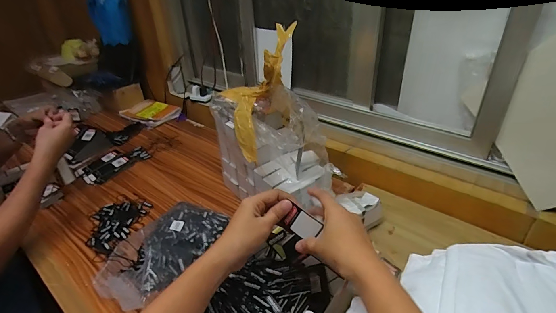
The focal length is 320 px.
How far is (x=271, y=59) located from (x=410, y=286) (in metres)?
0.39

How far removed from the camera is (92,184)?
86.3cm

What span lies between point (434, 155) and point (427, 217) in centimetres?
14.7

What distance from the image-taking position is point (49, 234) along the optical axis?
2.290ft

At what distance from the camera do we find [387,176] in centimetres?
79.5

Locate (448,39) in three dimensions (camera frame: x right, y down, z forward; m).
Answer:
(0.353, -0.243, 0.656)

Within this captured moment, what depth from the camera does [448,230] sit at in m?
0.66

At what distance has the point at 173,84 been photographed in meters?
1.21

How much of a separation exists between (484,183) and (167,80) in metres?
1.08

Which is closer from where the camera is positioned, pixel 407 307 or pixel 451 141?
pixel 407 307

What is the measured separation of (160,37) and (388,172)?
0.93 metres

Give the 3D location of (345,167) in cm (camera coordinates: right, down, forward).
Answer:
(18.6, 2.9, 87.0)

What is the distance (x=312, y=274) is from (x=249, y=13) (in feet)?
2.47

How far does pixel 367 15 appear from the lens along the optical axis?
2.372 feet

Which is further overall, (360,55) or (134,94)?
(134,94)

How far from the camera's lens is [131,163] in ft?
3.08

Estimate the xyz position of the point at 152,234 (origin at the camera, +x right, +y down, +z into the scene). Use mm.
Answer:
(-259, 162, 654)

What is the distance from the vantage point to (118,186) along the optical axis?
0.85 metres

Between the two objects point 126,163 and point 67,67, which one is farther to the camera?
point 67,67

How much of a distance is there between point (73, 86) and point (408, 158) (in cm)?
130.2

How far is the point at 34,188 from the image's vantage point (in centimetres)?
64.0

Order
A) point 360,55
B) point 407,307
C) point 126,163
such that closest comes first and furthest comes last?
point 407,307
point 360,55
point 126,163

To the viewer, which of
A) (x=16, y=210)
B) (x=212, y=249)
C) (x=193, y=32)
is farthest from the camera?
(x=193, y=32)
